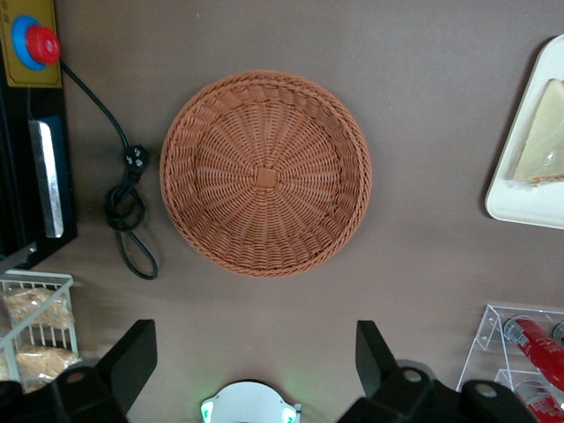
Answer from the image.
Q: Which is nearer to the camera, would you say: the reddish-brown wicker basket at <264, 174> or the point at <424, 363>?
A: I'd say the reddish-brown wicker basket at <264, 174>.
Q: Which has the larger depth value, the point at <197, 278> or the point at <226, 72>?
A: The point at <197, 278> is more distant.
Q: Compute the depth of the point at <227, 97> in camera coordinates.
A: 17.7 inches or so.
